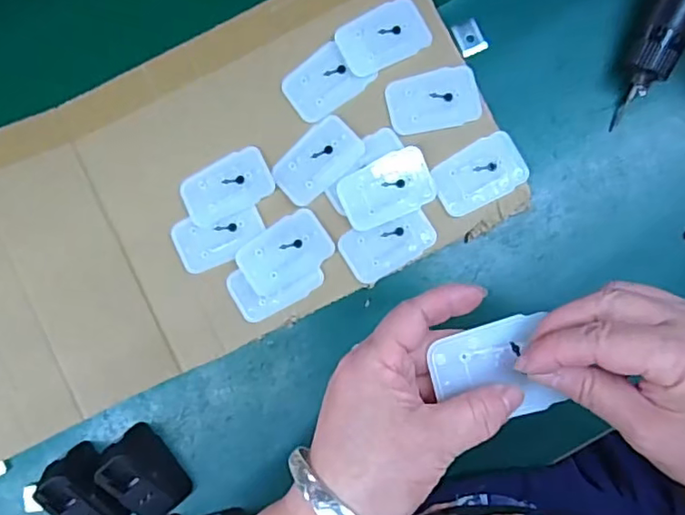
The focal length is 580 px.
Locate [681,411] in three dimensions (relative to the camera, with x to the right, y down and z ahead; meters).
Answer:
(0.135, 0.061, 0.230)

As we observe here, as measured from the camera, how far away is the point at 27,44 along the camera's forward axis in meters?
0.952

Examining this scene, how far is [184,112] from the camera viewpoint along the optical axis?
17.92 inches

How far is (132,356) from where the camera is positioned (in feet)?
1.465

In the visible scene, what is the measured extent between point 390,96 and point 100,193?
239mm

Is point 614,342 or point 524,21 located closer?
point 614,342

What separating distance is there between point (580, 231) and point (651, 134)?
93 mm

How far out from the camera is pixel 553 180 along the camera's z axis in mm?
453

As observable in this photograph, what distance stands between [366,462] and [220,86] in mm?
326

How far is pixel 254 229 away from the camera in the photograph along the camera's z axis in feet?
1.472

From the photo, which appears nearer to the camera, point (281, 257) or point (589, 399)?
point (589, 399)

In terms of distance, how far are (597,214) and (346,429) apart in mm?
306

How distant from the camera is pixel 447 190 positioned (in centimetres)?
44.1

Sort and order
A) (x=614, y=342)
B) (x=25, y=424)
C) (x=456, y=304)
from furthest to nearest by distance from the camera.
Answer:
(x=25, y=424) → (x=456, y=304) → (x=614, y=342)

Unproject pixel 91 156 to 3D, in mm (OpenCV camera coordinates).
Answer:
(-198, -80, 454)

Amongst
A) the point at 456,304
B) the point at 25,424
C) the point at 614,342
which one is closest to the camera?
the point at 614,342

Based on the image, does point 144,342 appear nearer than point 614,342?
No

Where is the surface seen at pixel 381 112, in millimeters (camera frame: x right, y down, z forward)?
(30, -112, 443)

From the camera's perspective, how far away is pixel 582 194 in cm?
45.1

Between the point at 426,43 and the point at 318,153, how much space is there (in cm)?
12.0

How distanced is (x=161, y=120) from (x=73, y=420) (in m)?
0.239

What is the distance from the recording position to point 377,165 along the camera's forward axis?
440 mm

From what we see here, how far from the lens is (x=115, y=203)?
0.454 meters
